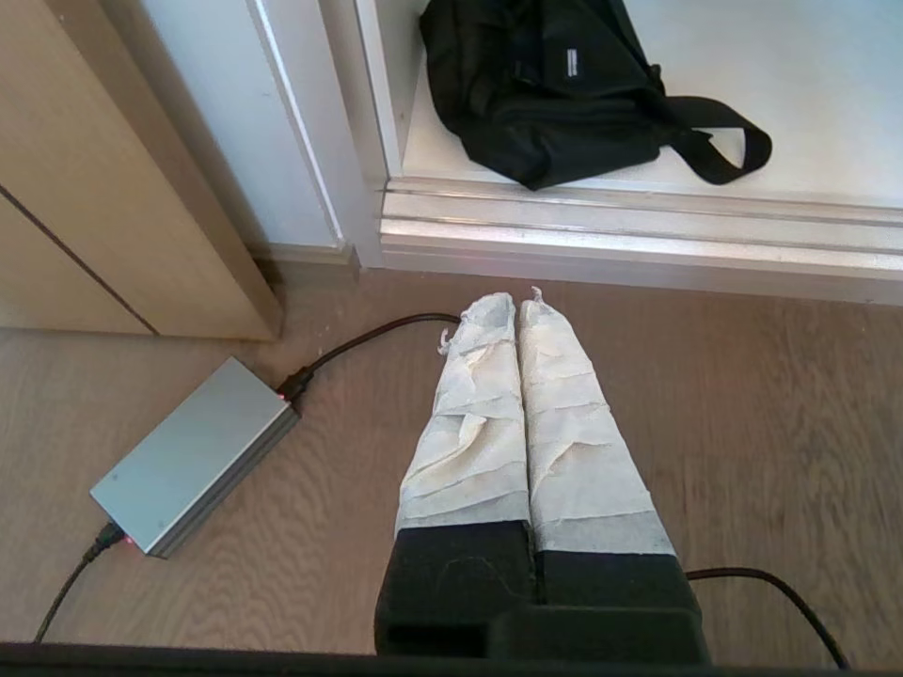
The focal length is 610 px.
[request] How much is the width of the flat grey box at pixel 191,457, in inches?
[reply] Approximately 4 in
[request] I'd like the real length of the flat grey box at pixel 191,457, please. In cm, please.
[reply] Approximately 22 cm
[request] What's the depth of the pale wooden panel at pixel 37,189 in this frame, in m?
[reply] Approximately 0.51 m
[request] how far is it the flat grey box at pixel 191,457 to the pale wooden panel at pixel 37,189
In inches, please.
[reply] Approximately 12 in
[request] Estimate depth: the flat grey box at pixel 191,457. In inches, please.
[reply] Approximately 27 in
